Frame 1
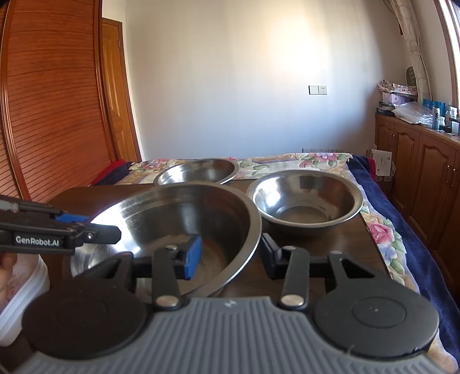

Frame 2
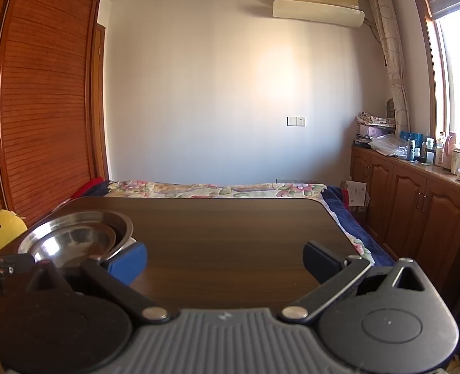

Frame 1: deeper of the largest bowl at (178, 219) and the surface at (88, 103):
surface at (88, 103)
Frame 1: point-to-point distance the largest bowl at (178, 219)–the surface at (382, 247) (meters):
0.58
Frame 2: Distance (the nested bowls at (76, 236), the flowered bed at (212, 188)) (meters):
1.22
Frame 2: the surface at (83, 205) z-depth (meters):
0.51
